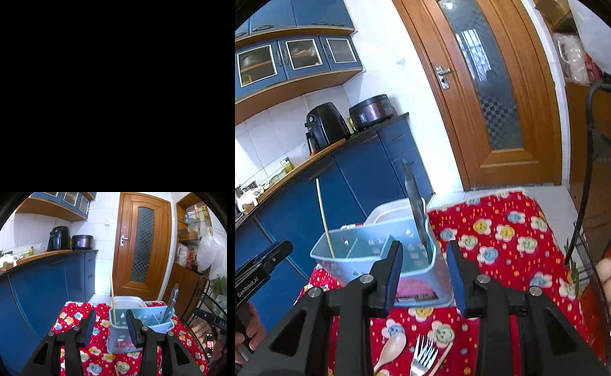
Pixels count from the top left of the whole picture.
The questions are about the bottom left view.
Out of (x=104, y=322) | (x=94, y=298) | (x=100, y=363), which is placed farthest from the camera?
(x=94, y=298)

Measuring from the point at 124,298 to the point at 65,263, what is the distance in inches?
22.21

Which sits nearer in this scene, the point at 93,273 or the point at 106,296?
the point at 93,273

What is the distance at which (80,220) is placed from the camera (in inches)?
40.98

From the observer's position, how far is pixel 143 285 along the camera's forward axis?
1406 millimetres

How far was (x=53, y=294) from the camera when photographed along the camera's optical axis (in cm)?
54.0

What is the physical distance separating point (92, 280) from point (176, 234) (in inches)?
61.37

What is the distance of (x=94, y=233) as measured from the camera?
116.0cm

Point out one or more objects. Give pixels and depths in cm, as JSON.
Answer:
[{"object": "blue caddy", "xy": [155, 328], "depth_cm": 16.2}]

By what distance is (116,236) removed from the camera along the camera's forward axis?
1133 millimetres

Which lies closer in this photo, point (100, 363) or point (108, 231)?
point (100, 363)

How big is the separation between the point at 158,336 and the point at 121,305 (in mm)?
297

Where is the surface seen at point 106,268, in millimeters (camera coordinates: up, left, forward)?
(336, 82, 1386)

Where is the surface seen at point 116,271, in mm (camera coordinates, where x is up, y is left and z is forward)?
(271, -70, 1382)

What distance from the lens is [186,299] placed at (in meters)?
0.68

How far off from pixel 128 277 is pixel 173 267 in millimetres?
744

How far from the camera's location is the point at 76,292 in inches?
36.07

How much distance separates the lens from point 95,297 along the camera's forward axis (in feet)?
4.91
